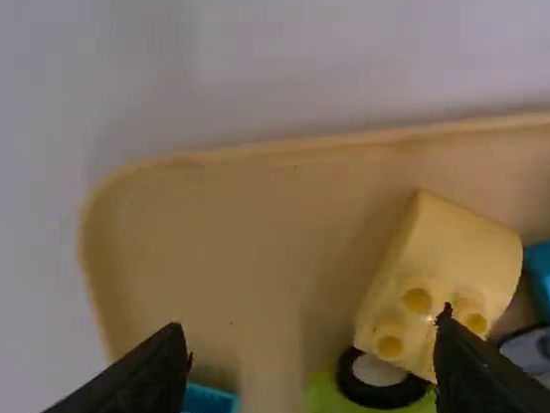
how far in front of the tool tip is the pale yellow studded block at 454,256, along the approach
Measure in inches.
Approximately 1.0 in

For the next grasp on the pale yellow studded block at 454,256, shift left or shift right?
Right

